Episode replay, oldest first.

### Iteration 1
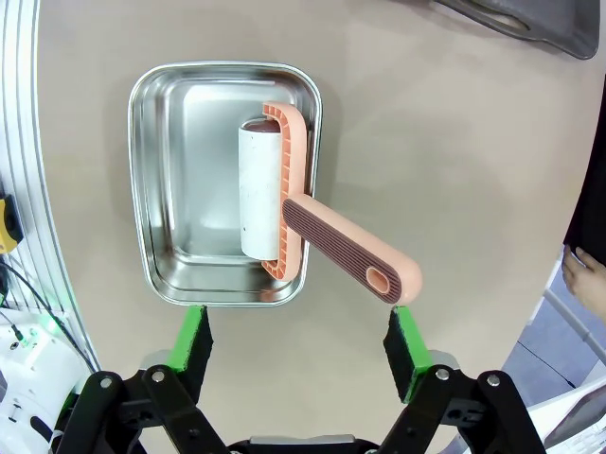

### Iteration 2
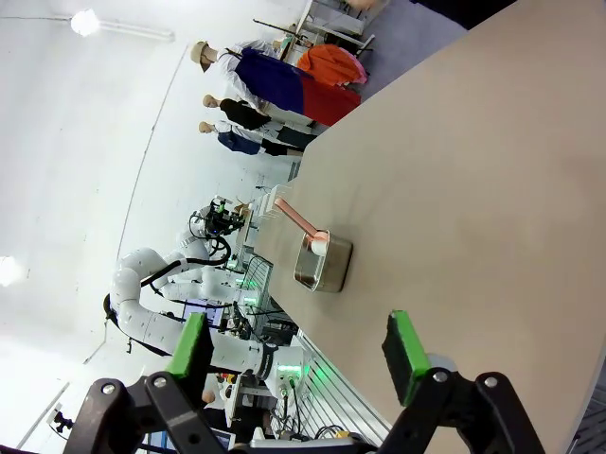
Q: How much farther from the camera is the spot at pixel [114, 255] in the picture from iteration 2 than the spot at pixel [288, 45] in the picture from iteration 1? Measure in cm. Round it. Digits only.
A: 388
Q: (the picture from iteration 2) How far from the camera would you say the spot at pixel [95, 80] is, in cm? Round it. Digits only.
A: 368

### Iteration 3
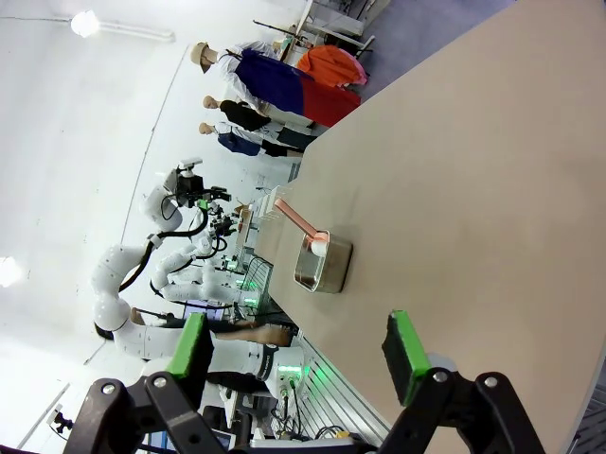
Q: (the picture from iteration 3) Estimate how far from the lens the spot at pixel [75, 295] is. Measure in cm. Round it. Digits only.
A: 394
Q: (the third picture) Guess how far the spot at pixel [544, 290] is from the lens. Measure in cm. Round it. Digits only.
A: 26
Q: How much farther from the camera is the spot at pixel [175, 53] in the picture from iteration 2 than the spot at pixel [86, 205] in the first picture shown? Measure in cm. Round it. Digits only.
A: 375
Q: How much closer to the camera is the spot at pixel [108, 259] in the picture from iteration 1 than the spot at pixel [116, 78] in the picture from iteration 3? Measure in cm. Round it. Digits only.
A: 348
